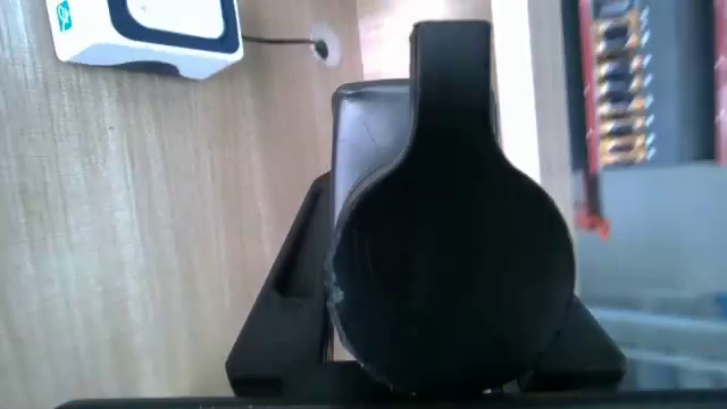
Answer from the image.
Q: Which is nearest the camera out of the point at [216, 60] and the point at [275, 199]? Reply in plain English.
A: The point at [216, 60] is closer to the camera.
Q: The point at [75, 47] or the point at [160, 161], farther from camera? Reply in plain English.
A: the point at [160, 161]
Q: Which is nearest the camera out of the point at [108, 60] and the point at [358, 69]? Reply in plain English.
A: Looks like the point at [108, 60].
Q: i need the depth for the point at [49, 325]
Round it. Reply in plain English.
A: 25 centimetres or so.
